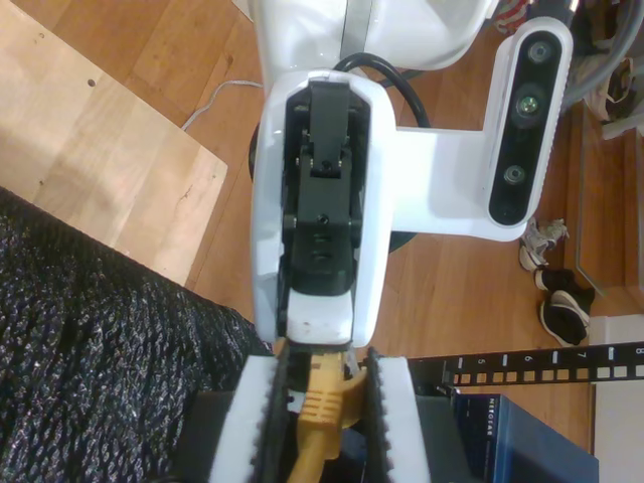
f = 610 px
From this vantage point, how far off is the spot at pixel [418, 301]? The depth is 95.5 inches.
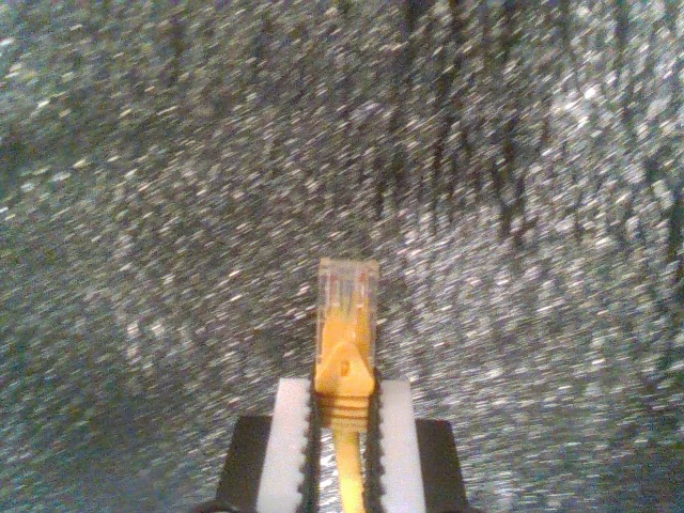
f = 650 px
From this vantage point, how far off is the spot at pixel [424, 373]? The depth is 12.1 inches.
